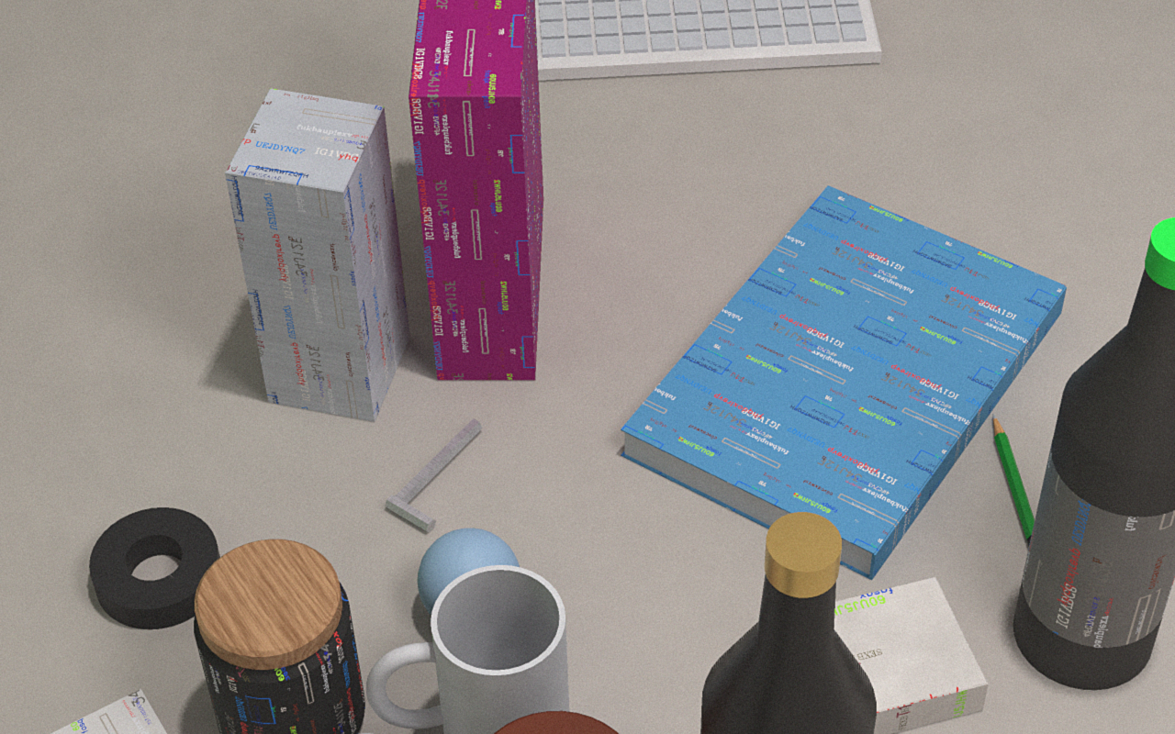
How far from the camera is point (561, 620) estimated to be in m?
1.085

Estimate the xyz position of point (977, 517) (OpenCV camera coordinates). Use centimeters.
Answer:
(22.3, 8.6, 125.1)

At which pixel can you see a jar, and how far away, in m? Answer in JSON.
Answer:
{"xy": [278, 642], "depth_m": 1.067}

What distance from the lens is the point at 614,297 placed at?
1.373 meters

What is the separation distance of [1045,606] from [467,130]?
0.397 meters

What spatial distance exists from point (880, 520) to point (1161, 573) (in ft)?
0.568

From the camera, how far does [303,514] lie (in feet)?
4.137

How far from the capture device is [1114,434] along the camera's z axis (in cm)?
103.2

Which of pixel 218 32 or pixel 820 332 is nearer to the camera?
pixel 820 332

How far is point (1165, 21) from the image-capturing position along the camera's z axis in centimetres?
154.6

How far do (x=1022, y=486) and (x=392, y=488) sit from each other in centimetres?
36.4

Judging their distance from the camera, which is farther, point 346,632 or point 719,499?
point 719,499

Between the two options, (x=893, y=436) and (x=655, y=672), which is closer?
(x=655, y=672)

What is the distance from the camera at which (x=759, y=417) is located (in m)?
1.272

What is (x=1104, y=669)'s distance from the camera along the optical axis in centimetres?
115.7

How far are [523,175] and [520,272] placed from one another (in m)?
0.076

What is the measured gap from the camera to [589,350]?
1.344 m

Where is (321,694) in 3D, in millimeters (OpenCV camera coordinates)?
(-134, 165, 1099)

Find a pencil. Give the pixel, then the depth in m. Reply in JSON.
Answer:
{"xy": [1013, 479], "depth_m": 1.260}
